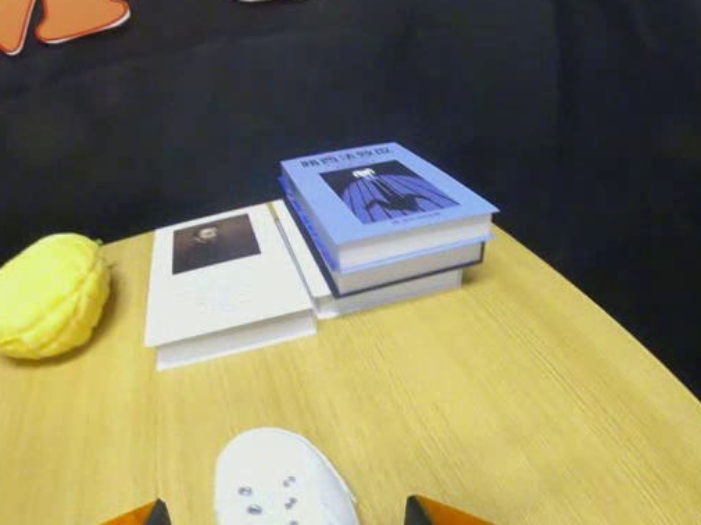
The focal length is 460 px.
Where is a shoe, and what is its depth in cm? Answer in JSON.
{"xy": [282, 499], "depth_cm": 25.1}
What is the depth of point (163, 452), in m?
0.343
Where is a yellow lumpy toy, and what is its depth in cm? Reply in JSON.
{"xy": [42, 304], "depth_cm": 41.9}
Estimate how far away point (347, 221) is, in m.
0.404
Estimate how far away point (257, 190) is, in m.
0.757
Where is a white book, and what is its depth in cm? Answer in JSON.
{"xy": [226, 307], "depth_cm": 43.6}
